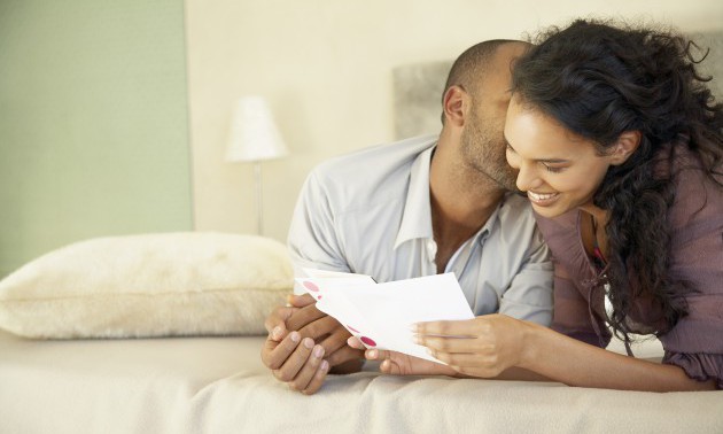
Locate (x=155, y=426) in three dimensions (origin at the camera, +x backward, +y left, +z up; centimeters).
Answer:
(-164, 40, -41)

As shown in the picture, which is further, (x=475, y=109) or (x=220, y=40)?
(x=220, y=40)

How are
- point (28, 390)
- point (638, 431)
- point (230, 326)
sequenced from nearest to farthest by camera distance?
point (638, 431)
point (28, 390)
point (230, 326)

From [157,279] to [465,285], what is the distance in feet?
2.55

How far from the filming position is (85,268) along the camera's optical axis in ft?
7.07

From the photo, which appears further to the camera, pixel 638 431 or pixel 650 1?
pixel 650 1

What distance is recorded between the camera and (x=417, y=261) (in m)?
1.90

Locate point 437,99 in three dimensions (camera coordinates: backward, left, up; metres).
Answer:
(-3.88, -0.35, 0.54)

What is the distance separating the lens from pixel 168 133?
4.68 m

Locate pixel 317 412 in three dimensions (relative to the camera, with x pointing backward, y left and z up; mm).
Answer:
(-1479, 77, -343)

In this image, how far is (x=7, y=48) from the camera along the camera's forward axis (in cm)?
495

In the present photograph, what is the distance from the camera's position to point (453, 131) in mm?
1897

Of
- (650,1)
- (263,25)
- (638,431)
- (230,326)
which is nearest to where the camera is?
(638,431)

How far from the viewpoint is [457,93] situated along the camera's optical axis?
190 centimetres

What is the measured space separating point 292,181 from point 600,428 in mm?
3305

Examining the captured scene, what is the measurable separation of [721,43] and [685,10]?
0.77ft

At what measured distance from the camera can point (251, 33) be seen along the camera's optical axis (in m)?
4.49

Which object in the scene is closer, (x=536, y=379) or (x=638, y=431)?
(x=638, y=431)

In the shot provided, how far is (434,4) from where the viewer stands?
397 cm

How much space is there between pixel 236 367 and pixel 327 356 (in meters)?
0.29

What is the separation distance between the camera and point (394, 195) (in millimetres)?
1934

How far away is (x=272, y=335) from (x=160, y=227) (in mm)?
3287

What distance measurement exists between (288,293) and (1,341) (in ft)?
2.40
